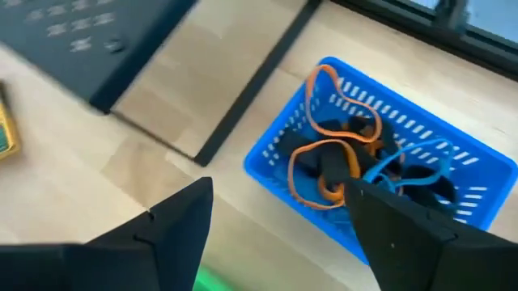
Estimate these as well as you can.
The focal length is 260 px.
Input: How much does the wrist need to advance for the fingertips to be even with the blue basket at [388, 153]?
(a) 40.7 centimetres (b) 8.8 centimetres (c) 14.7 centimetres (d) 24.5 centimetres
Output: (b) 8.8 centimetres
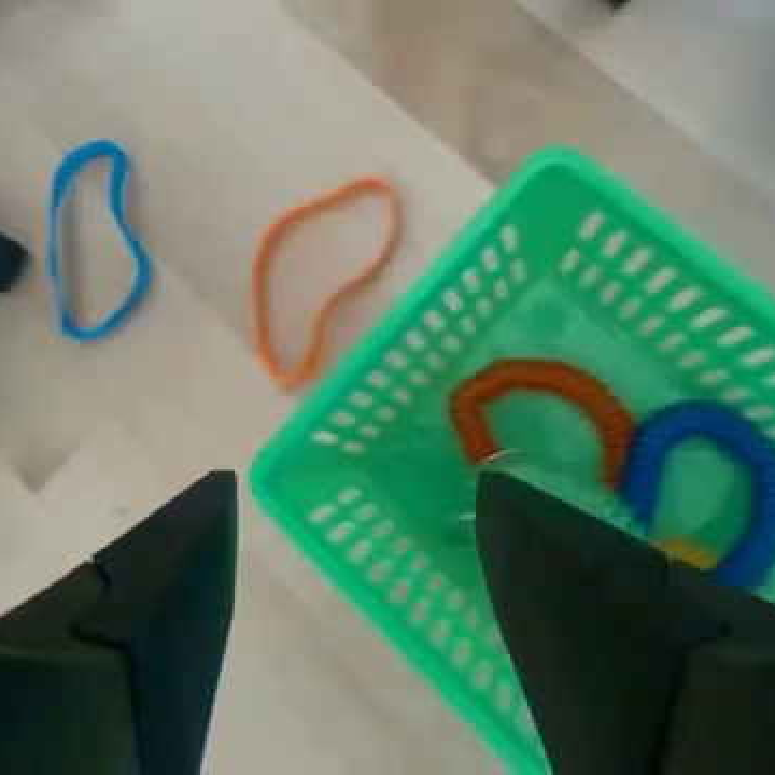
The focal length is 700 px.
Input: How much does the wrist need to advance for the fingertips to be even with the orange coil at [541, 414]?
(a) 9.7 centimetres (b) 5.8 centimetres
Output: (a) 9.7 centimetres
